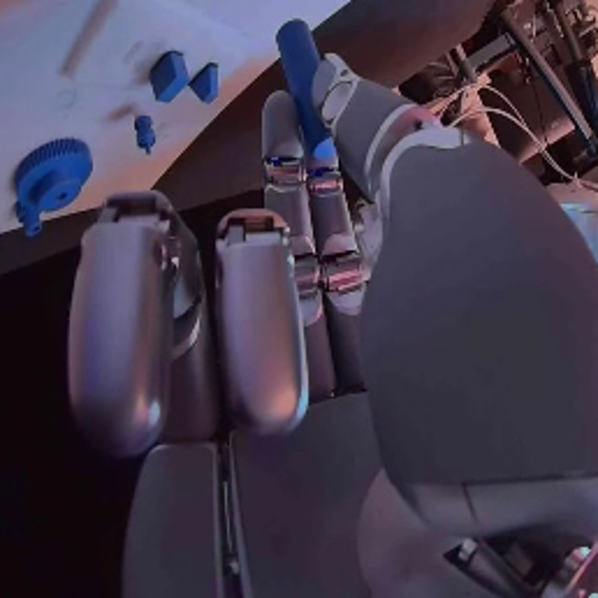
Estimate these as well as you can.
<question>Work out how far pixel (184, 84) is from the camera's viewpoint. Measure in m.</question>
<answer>Estimated at 0.178 m.</answer>
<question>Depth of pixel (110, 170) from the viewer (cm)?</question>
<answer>Pixel (110, 170) sits about 26.5 cm away.</answer>
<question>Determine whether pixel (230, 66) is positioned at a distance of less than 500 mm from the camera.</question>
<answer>Yep.</answer>
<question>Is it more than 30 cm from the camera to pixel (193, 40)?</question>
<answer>Nope.</answer>
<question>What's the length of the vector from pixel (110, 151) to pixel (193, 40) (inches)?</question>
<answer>Straight line: 4.7 in.</answer>
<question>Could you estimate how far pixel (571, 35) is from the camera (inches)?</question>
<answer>That's 14.0 in.</answer>
